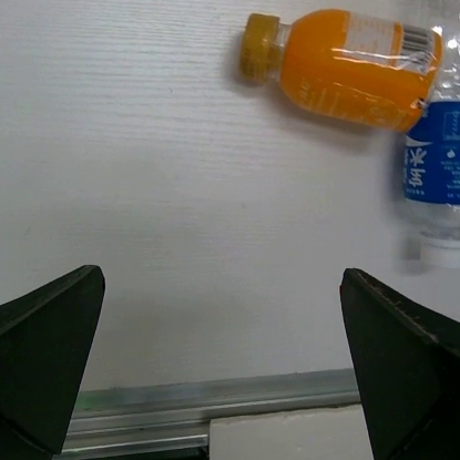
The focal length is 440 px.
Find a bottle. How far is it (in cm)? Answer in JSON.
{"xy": [346, 65], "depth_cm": 25.4}
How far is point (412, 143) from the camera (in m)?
0.30
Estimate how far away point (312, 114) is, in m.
0.31
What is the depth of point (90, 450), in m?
0.32
